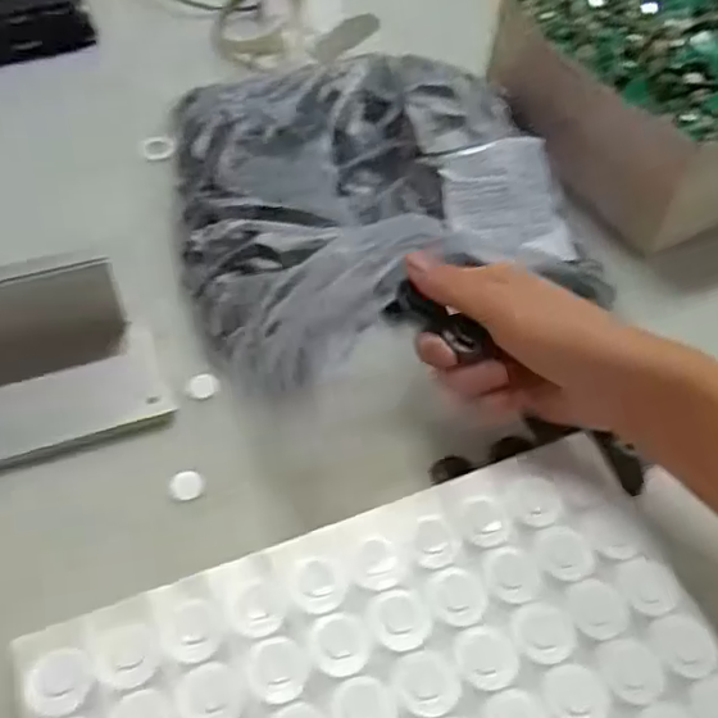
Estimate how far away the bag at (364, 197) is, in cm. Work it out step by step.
Edges: (181, 263), (549, 161)
Actual size ≈ 24.4 cm
Apparent size = sqrt((549 - 181)^2 + (263 - 161)^2) = 382 px
Focal length ≈ 750 px
Depth = focal length * actual size / apparent size = 750 * 24.4 / 382 = 47.9 cm
